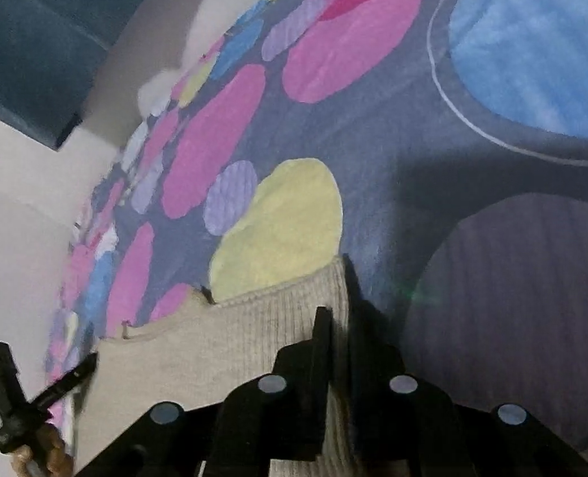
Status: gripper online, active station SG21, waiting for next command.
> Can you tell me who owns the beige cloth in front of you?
No, can't tell its owner
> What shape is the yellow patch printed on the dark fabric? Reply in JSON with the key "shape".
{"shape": "oval"}
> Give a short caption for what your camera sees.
Beige cloth on a colourful patterned cover
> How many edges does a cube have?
12 edges
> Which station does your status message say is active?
SG21
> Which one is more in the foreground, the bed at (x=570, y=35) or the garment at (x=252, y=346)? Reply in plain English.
Out of the bed at (x=570, y=35) and the garment at (x=252, y=346), closest to the camera is the bed.
